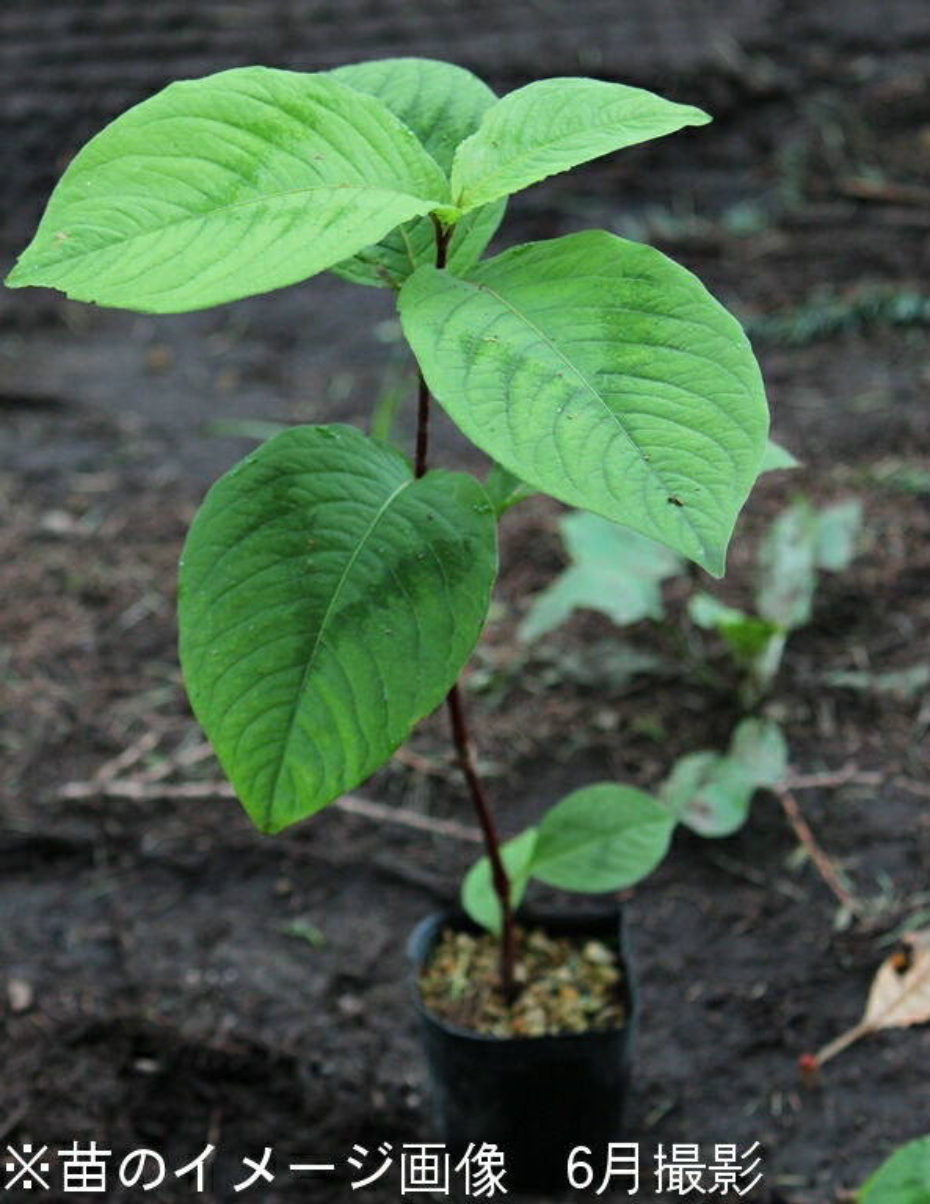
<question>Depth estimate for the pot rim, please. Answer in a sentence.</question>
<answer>The z-distance from the camera to the pot rim is 83.4 centimetres.</answer>
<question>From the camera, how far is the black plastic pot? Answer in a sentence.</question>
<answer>The range from the camera to the black plastic pot is 77.1 centimetres.</answer>
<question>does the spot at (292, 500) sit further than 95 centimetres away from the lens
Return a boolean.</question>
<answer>False</answer>
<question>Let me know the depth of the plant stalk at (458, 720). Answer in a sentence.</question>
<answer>The distance from the camera to the plant stalk at (458, 720) comes out to 70.9 centimetres.</answer>
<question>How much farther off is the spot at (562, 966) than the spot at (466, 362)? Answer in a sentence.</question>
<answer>The depth of the spot at (562, 966) exceeds that of the spot at (466, 362) by 24.8 centimetres.</answer>
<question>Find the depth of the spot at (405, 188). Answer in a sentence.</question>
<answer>The z-distance from the camera to the spot at (405, 188) is 59.4 centimetres.</answer>
